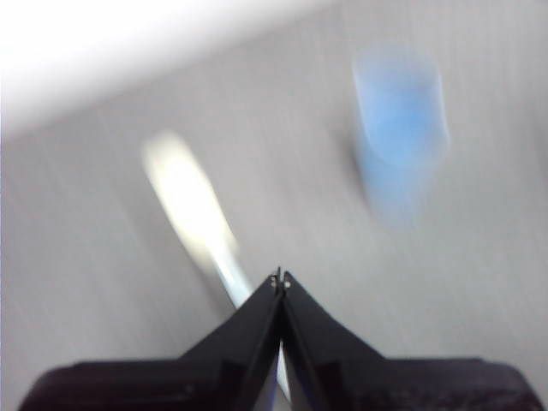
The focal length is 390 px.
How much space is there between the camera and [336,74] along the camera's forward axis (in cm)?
62.3

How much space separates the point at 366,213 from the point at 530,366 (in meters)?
0.208

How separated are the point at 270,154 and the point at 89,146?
258 mm

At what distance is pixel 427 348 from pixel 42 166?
20.55 inches

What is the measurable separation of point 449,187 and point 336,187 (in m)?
0.133

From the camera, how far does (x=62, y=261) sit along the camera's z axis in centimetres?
42.7

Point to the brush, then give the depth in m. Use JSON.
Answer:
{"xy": [190, 201], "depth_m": 0.405}

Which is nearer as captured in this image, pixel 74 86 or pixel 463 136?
pixel 463 136

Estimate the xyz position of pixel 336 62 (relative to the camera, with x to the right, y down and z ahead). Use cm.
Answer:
(9.1, -23.5, 63.9)

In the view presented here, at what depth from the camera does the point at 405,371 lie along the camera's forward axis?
0.181 feet

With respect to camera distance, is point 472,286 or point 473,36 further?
point 473,36

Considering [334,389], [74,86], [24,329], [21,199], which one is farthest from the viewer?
[74,86]

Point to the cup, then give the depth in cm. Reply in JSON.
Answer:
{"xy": [398, 128], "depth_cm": 39.8}

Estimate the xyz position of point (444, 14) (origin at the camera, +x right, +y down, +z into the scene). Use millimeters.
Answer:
(292, -340, 694)

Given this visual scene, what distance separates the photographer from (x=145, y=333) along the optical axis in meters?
0.369

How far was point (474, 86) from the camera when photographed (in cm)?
58.5

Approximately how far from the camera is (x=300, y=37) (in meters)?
0.683

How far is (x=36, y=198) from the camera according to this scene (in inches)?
19.39

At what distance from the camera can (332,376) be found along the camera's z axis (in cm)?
6.1
